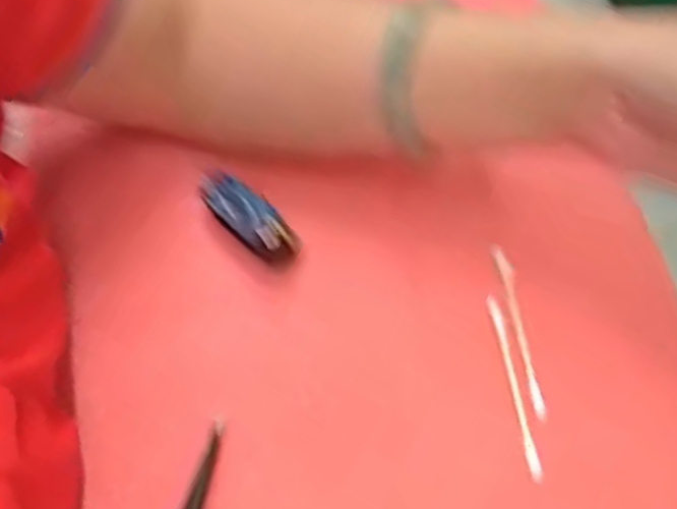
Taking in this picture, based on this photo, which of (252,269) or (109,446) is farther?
(252,269)

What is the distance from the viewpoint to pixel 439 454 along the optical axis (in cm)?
32.9

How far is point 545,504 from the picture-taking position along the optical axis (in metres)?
0.313

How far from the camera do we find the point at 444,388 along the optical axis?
34.0 centimetres

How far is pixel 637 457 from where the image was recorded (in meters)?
0.317

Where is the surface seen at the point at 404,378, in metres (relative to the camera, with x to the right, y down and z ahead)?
(0.027, 0.052, 0.344)

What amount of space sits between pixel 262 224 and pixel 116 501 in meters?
0.129

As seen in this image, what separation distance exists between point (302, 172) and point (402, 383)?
10.6cm

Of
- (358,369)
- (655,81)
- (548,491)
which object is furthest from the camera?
(358,369)

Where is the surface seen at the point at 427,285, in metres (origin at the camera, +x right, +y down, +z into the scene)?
(0.039, 0.013, 0.359)

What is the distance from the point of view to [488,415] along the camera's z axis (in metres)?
0.334

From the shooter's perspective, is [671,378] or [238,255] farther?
[238,255]

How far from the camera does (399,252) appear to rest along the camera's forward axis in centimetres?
36.4

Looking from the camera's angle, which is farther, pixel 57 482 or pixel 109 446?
pixel 109 446

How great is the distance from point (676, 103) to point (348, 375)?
0.164 m

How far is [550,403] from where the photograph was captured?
1.087 feet

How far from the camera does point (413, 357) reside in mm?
348

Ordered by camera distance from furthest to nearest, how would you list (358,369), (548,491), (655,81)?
(358,369), (548,491), (655,81)

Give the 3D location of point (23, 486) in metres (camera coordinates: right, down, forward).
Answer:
(-0.104, 0.077, 0.267)

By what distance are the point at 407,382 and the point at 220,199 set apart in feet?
0.384

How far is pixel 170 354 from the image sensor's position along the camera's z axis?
1.151ft

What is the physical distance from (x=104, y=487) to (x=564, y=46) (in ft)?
0.807

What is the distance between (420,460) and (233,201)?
0.452 ft
